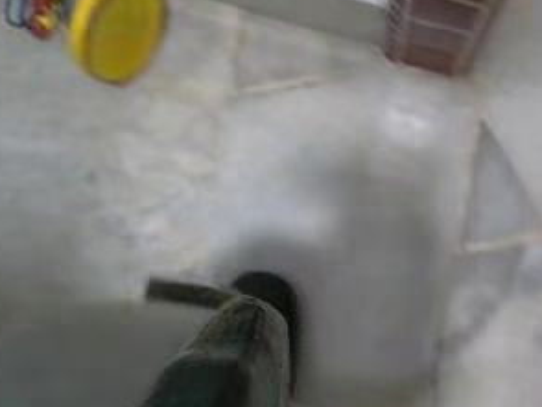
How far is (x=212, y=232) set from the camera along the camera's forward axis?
0.66 m

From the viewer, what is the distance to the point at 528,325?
62.1cm

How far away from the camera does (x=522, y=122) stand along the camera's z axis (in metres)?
0.64

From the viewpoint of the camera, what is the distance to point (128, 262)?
667 millimetres

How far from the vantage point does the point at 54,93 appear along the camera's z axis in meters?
0.68

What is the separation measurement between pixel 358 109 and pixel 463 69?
9.5 centimetres

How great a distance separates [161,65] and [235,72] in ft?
0.21

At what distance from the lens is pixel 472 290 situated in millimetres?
630

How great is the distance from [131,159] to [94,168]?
3.3 cm

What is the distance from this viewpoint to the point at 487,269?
2.067 ft

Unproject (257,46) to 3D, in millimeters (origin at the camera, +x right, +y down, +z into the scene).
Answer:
(-10, -133, 667)

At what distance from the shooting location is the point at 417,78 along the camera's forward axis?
0.65 meters

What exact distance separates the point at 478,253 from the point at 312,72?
0.21 m

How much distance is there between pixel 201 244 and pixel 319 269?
10.5cm

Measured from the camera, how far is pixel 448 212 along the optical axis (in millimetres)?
638

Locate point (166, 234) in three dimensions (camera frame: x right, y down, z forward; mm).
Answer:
(-89, 29, 665)

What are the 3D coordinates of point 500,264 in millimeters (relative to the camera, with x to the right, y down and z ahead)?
(197, 52, 629)

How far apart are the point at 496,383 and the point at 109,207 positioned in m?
0.37
